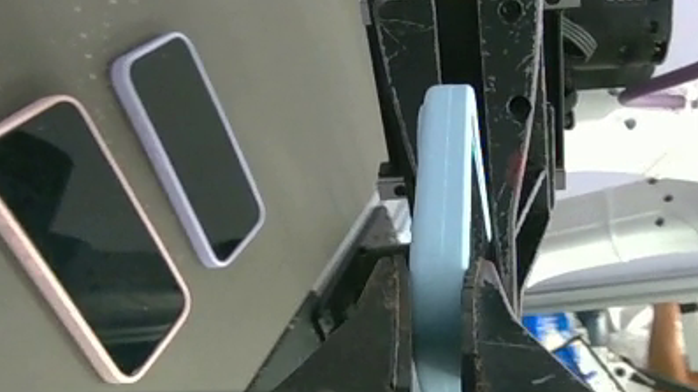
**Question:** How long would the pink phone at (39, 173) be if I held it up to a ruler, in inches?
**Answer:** 6.2 inches

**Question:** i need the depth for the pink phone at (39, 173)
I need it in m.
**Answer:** 0.339 meters

